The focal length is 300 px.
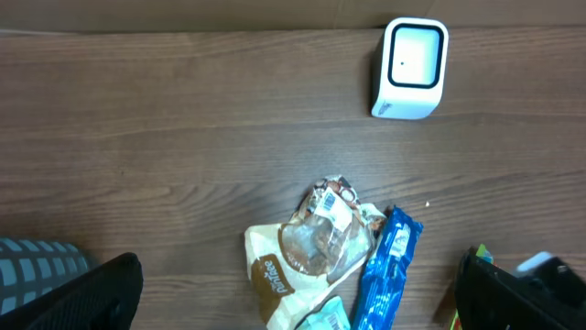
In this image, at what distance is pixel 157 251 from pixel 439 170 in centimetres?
43.3

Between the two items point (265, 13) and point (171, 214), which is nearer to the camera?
point (171, 214)

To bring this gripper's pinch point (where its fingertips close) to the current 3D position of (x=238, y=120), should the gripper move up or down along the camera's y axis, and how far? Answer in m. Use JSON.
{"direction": "up", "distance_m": 0.105}

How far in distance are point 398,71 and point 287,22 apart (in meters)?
0.20

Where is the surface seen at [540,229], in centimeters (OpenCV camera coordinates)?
(37.0, 9.5, 44.3)

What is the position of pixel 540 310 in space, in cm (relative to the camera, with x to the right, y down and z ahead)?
(5.0, 2.9, 6.0)

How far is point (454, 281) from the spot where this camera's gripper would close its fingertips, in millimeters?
48

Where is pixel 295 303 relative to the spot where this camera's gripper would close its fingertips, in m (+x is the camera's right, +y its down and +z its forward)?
(0.001, 0.145, 0.290)

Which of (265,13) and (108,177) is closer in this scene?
(108,177)

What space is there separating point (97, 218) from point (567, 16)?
814 millimetres

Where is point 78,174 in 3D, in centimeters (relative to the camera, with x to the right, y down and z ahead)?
(-32.0, 1.2, 43.5)

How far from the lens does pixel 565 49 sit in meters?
0.51

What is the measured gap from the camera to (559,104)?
48.6 cm

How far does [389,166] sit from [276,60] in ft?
0.81

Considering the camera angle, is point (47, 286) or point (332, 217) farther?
point (332, 217)

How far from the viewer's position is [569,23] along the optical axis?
1.679 ft

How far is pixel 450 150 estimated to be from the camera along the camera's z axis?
463 millimetres

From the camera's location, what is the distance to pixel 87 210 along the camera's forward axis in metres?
0.42

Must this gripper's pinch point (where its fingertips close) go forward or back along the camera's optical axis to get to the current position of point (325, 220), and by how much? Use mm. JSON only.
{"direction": "forward", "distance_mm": 301}

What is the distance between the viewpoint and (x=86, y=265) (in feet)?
1.19

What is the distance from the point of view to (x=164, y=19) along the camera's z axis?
47.6 cm

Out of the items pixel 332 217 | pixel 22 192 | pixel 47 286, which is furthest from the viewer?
pixel 22 192

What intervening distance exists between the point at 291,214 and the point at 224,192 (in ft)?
0.34

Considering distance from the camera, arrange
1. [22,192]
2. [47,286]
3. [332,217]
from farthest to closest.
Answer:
[22,192] → [332,217] → [47,286]

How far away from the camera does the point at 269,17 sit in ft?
1.56

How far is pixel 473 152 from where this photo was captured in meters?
0.46

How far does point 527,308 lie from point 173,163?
0.45 m
